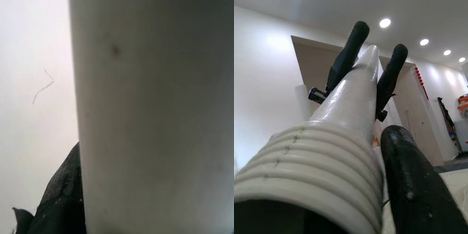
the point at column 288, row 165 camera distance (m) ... 0.06
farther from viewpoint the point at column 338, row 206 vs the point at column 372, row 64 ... point at column 372, row 64
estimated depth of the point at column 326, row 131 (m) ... 0.08
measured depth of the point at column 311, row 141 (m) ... 0.07
